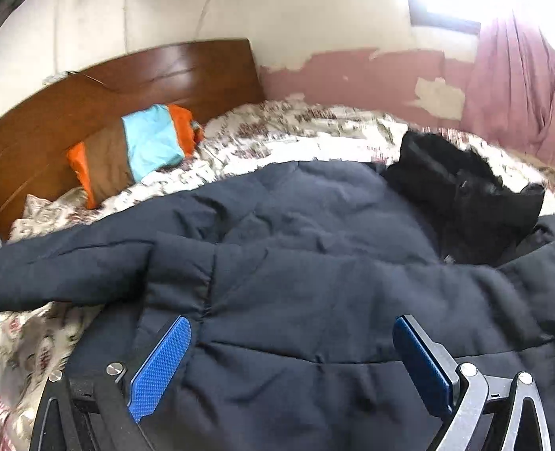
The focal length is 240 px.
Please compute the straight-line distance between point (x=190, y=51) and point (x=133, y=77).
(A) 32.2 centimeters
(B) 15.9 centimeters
(A)

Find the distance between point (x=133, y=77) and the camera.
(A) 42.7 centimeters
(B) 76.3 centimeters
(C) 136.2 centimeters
(B)

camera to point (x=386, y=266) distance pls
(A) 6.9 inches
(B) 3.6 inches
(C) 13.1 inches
(A)

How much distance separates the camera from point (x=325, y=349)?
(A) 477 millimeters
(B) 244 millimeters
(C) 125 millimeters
(C)

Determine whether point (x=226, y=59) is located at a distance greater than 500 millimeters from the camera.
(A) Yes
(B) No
(A)

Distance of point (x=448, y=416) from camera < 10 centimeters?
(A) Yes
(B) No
(A)

